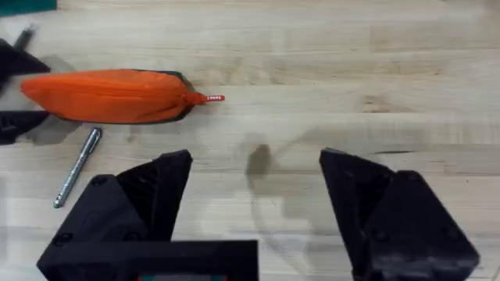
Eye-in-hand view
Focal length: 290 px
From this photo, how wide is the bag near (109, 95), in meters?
0.079
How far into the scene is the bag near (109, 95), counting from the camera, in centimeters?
36.9
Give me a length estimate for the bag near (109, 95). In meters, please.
0.272
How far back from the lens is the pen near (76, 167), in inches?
18.0
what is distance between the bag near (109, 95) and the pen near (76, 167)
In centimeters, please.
16.6
